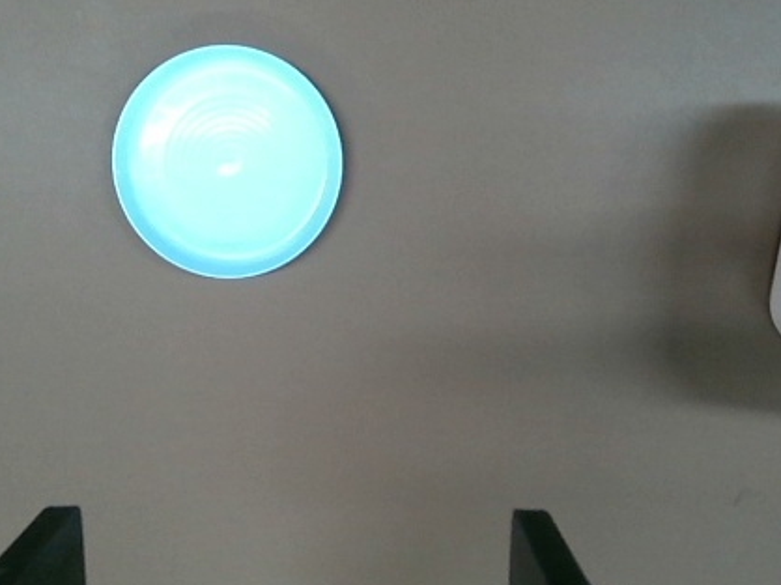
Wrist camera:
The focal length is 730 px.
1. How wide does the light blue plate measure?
7.3 inches
